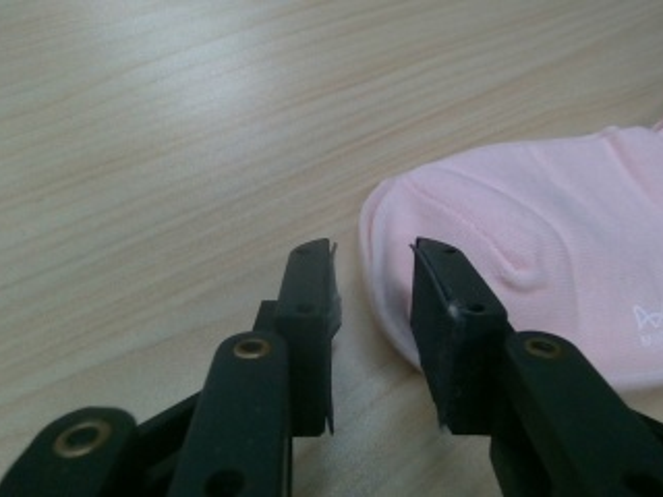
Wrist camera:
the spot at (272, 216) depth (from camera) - 0.133 m.
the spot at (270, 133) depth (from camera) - 0.151 m.
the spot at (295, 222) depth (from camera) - 0.133 m.
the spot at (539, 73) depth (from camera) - 0.181 m.
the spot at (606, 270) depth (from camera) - 0.109 m.
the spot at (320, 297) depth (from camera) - 0.079 m.
